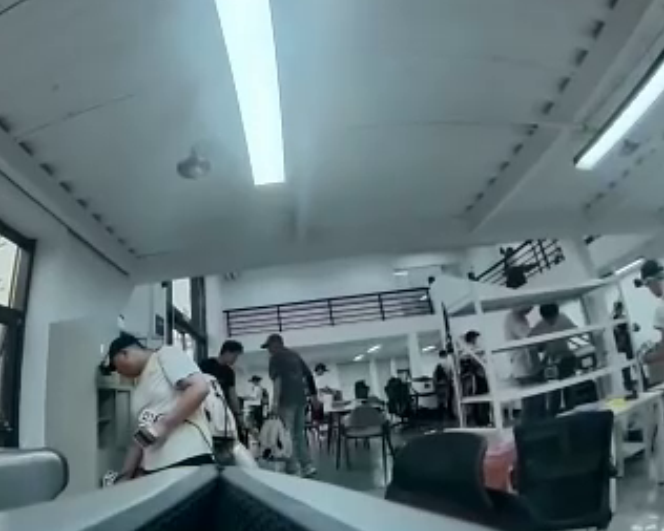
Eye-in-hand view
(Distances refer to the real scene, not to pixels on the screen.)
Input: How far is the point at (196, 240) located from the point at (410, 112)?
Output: About 7 ft.
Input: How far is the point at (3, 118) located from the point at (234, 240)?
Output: About 8 ft.
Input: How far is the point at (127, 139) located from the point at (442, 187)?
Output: About 9 ft.
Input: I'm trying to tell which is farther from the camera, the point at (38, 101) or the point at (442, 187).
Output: The point at (442, 187).
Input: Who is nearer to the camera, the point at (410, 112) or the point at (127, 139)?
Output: The point at (127, 139).
